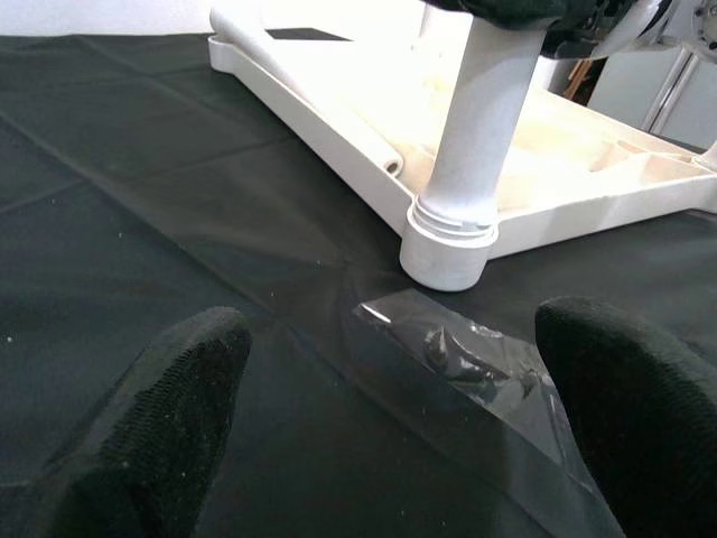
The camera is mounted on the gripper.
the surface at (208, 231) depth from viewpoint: 306 millimetres
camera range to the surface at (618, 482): 73 millimetres
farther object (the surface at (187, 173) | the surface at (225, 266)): the surface at (187, 173)
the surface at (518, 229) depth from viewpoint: 315 millimetres
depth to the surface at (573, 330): 89 millimetres
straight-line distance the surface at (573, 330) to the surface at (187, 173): 339 millimetres
